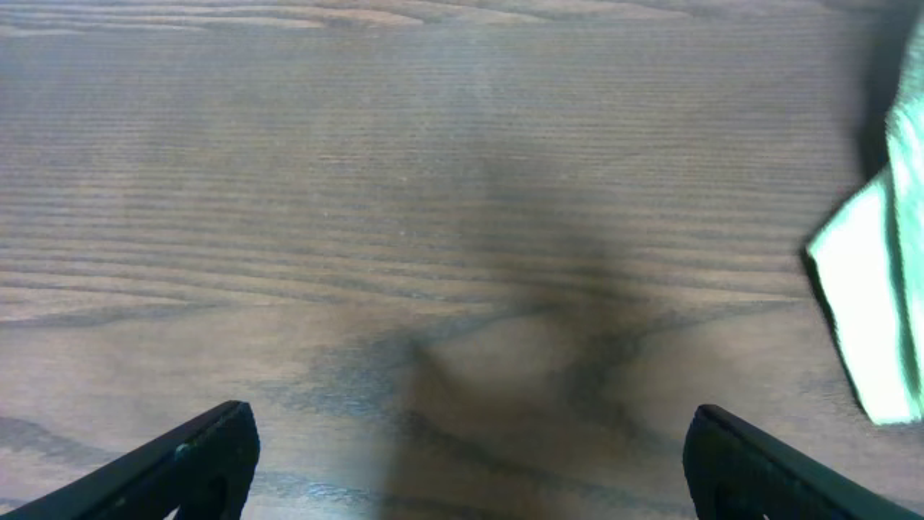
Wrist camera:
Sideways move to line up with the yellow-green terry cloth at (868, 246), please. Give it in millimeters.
Roughly 182mm to the right for the yellow-green terry cloth at (868, 246).
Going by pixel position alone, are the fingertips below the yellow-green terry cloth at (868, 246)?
Yes.
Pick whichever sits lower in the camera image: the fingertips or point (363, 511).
Point (363, 511) is lower in the camera image.
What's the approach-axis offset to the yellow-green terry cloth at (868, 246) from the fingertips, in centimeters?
Roughly 12.0cm.
